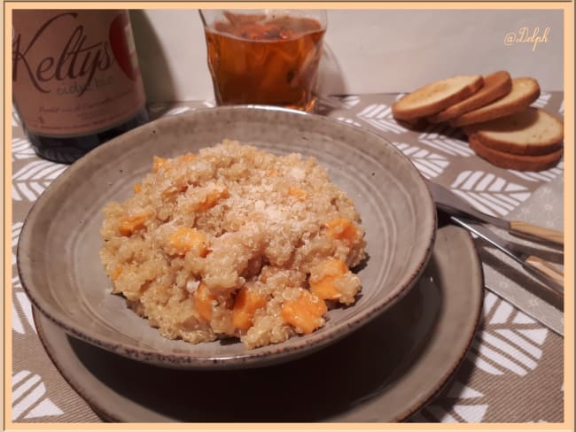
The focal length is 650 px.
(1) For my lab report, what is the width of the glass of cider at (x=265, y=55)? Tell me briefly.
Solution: 2.9 inches wide.
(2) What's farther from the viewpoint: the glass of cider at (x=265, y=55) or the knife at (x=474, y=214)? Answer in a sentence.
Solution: The glass of cider is the farther one.
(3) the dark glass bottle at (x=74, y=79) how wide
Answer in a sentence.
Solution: That'd be about 3.4 inches.
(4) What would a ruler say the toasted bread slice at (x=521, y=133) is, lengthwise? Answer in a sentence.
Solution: That's around 2.5 inches.
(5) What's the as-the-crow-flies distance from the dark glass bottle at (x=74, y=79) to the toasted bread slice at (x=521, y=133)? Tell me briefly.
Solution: Best guess: 11.0 inches.
